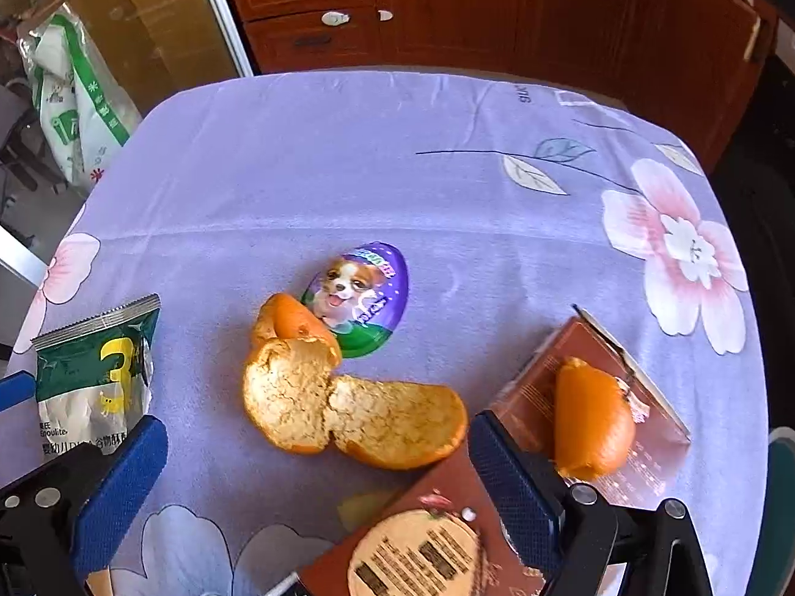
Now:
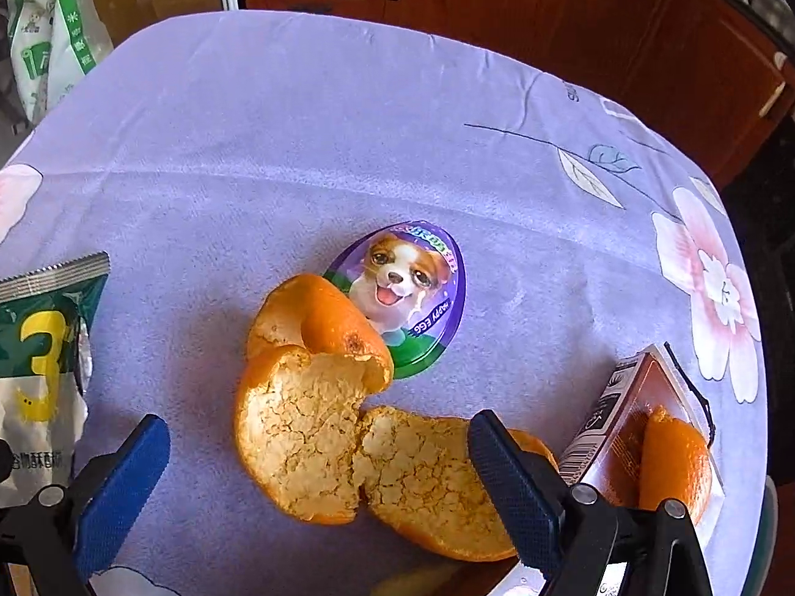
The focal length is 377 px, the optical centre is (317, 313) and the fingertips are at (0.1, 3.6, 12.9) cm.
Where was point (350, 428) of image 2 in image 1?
[322, 392]
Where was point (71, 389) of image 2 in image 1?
[139, 385]
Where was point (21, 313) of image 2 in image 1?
[99, 342]
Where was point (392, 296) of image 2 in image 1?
[338, 300]
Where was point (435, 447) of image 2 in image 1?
[385, 404]
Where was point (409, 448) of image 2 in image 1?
[365, 405]
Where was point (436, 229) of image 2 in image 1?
[381, 247]
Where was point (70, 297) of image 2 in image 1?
[134, 327]
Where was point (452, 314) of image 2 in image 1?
[395, 307]
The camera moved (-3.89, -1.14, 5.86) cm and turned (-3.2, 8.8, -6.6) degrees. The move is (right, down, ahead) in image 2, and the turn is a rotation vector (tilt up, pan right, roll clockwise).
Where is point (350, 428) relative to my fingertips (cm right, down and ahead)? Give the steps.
In image 1: (322, 392)
Lens distortion: small
Corrected for the turn = (322, 392) rotated by (3.2, -8.8, 6.6) degrees = (256, 368)
Disparity in x = 256 - 350 = -94 px
Pixels from centre = 256 - 317 = -61 px
Depth = (focal length * move right - pixels from centre * move ahead) / disparity = (377 * (-3.89) - (-61) * 5.86) / (-94) = (-1466.53 - (-357.46)) / (-94) = -1109.07 / (-94) = 11.8 cm
Right of the camera = (x - centre x) * depth / focal length = (350 - 317) * 11.8 / 377 = 1.0 cm
Down from the camera = (y - centre y) * depth / focal length = (428 - 313) * 11.8 / 377 = 3.6 cm
Offset = (right, down, depth) - fingertips = (1.0, 3.6, 11.8) - (0.1, 3.6, 12.9) = (0.9, 0.0, -1.1) cm
Between the fingers? yes
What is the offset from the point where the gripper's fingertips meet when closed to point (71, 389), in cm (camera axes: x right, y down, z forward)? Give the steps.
In image 1: (139, 385)
Lens distortion: too large to triangulate
Estimated depth ~ 11.6 cm
Right of the camera ~ -9.2 cm
Down from the camera ~ 2.8 cm
Offset = (right, down, depth) - fingertips = (-9.2, 2.8, 11.6) - (0.1, 3.6, 12.9) = (-9.3, -0.8, -1.3) cm
Between the fingers? no
